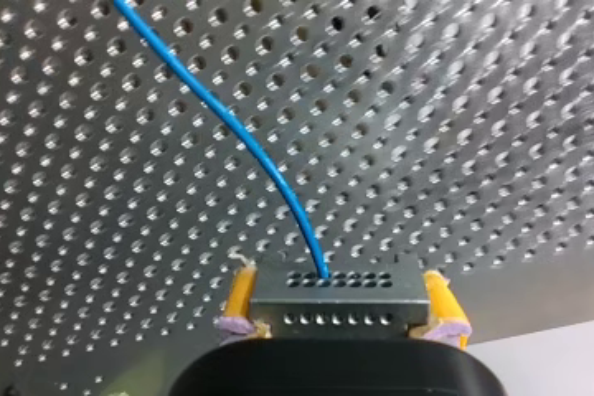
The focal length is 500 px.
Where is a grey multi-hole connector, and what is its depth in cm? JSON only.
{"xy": [368, 302], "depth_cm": 10.8}
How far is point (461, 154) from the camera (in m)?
0.301
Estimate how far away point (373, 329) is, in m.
0.111
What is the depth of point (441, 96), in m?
0.287
